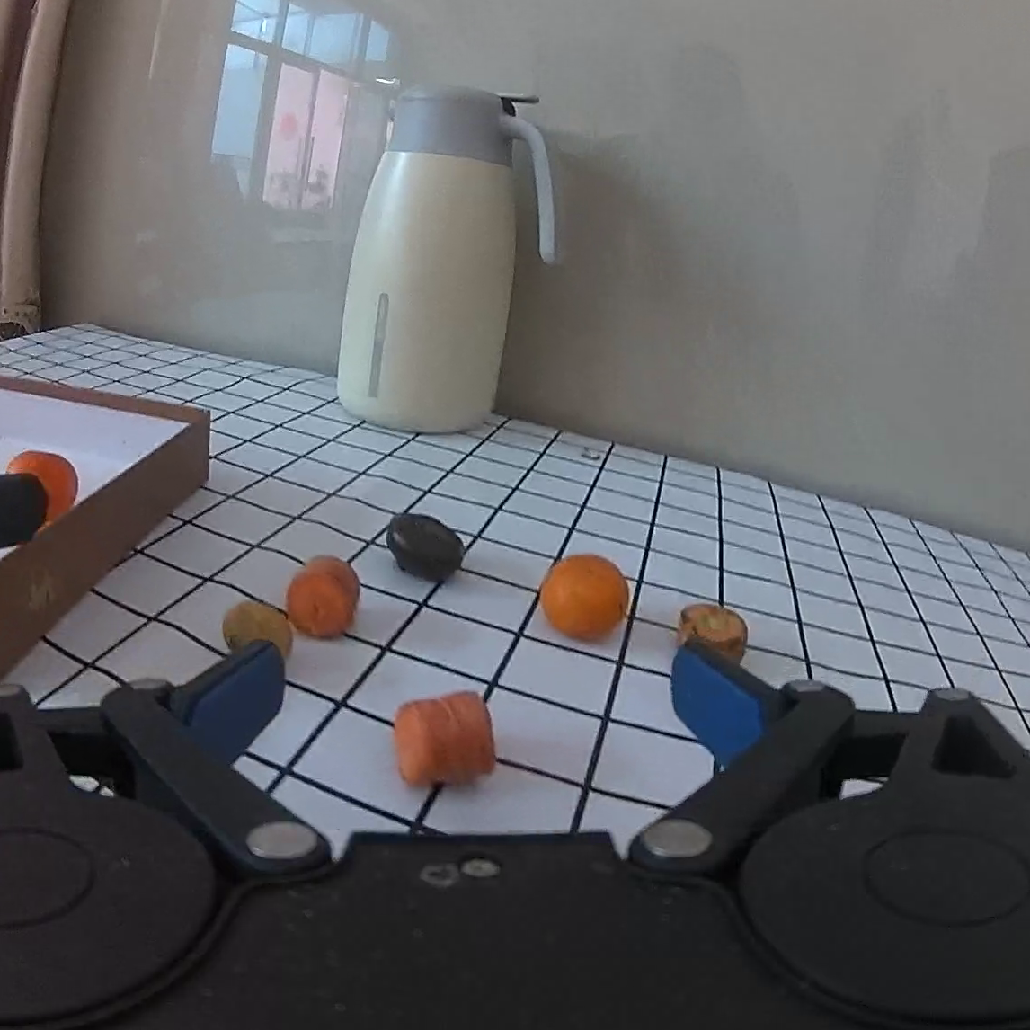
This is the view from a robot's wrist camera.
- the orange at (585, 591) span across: 1.6 inches
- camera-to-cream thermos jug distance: 18.6 inches
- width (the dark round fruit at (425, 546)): 1.5 inches
